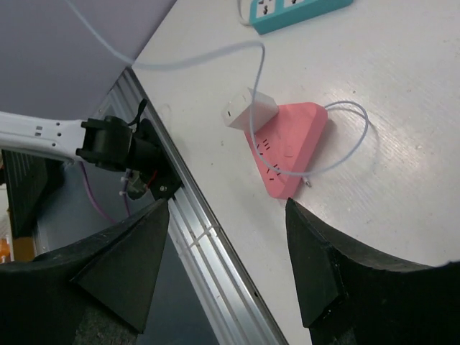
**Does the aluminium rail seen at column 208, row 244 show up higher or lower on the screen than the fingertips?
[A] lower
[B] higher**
[A] lower

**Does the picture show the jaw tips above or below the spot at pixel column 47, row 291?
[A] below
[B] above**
[B] above

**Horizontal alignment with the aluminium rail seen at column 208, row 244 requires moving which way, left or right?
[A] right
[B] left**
[B] left

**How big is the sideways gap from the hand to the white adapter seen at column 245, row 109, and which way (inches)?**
0.6 in right

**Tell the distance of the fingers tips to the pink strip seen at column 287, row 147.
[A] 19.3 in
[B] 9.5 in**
[B] 9.5 in

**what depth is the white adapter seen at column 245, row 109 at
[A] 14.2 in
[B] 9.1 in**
[A] 14.2 in

